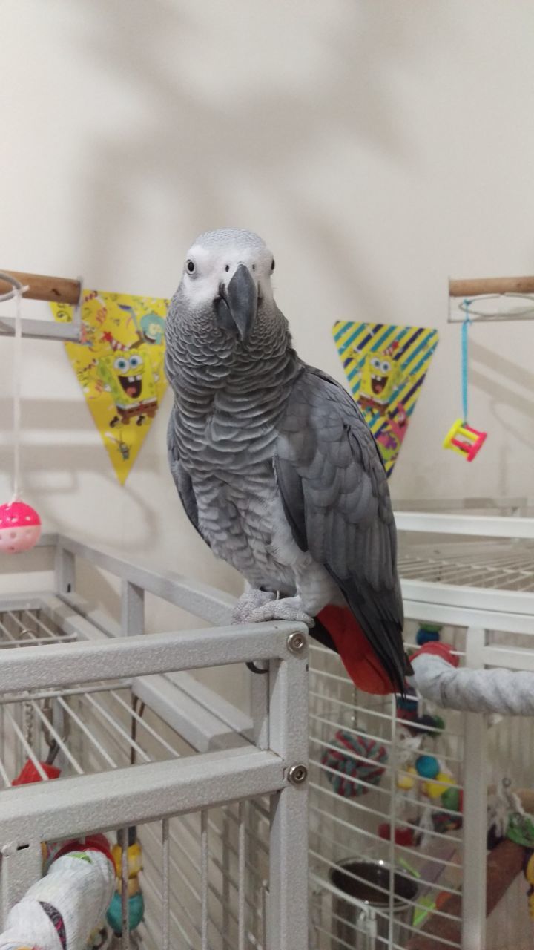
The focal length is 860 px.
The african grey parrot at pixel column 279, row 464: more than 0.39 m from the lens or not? Yes
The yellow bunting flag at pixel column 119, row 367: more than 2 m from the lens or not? No
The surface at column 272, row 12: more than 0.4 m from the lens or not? Yes
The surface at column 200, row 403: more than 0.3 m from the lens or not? Yes
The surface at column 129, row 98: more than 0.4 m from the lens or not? Yes
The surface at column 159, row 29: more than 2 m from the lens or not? No
